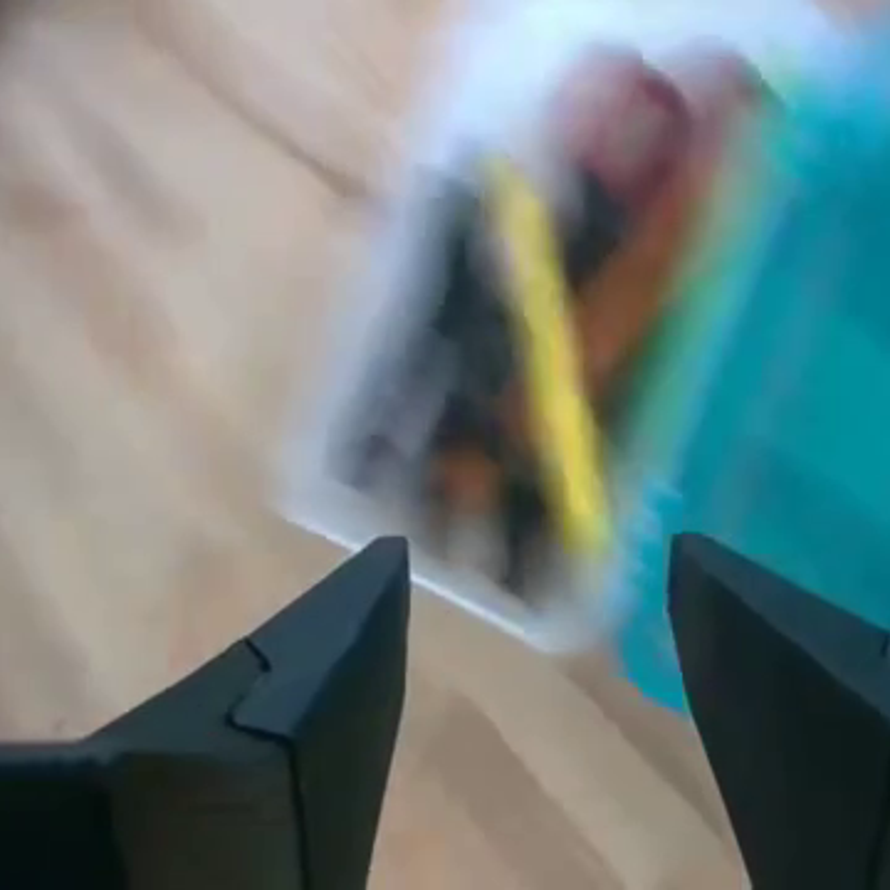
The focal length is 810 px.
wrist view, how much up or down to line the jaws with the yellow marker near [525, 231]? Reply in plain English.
Shift 24 mm up to line up.
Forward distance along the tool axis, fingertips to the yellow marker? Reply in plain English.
213 mm more.
